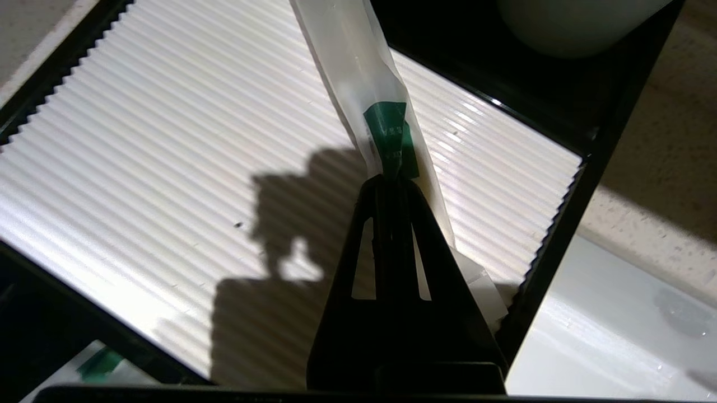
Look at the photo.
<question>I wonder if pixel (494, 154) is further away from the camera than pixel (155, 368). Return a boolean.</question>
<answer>true</answer>
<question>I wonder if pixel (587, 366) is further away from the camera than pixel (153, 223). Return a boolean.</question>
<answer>true</answer>
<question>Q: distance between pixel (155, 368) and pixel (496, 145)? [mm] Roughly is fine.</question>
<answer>165 mm</answer>
